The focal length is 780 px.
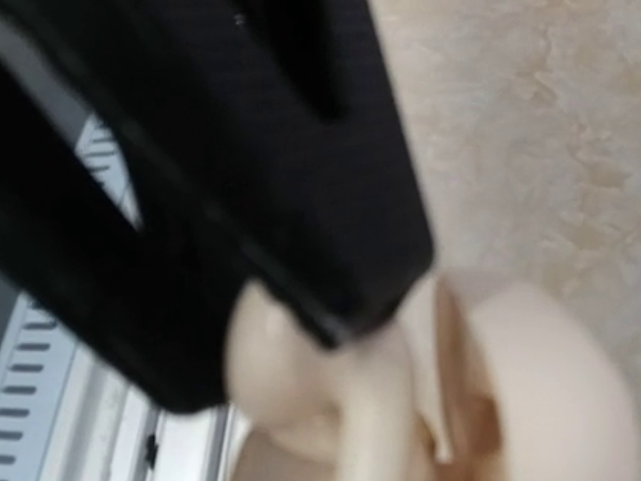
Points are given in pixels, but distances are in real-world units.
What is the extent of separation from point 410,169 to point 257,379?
23 mm

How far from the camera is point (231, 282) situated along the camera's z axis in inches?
3.07

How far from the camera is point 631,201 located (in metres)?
0.334

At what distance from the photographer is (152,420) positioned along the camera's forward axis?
30.8cm

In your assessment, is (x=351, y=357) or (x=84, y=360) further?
(x=84, y=360)

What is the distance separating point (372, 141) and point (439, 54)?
1.215ft

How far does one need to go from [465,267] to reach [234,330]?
26.8 centimetres

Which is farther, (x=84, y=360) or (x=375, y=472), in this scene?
(x=84, y=360)

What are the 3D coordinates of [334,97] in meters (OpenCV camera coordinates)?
(0.001, -0.012, 0.067)

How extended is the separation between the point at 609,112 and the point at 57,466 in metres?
0.301

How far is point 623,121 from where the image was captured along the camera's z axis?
365mm

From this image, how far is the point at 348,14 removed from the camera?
0.071m

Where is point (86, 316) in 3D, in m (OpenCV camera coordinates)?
(-0.021, 0.007, 0.068)

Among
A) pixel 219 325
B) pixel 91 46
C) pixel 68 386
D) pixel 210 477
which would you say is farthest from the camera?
pixel 68 386

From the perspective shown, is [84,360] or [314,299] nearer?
[314,299]

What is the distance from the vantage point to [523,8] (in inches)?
17.05

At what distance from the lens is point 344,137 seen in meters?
0.063

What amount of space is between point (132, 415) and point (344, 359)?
0.267 m

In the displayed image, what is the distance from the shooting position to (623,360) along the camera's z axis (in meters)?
0.289

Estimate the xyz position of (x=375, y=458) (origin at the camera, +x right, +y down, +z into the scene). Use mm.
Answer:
(5, 19, 65)

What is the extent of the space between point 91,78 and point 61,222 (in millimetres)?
18

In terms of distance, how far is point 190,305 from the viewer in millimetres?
74

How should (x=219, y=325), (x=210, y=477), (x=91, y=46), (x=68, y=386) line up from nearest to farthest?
(x=91, y=46), (x=219, y=325), (x=210, y=477), (x=68, y=386)
